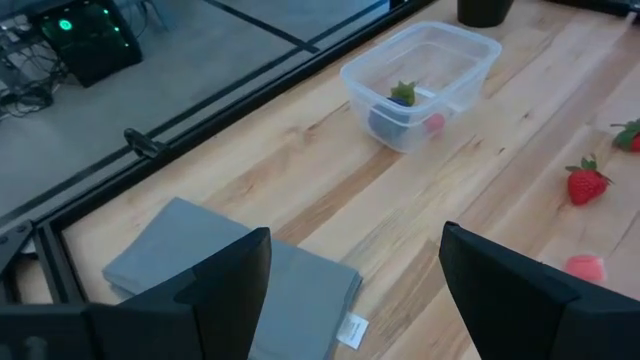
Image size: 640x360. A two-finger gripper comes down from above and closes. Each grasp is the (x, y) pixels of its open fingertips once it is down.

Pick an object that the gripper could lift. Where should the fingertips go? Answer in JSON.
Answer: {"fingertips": [[552, 169], [616, 206]]}

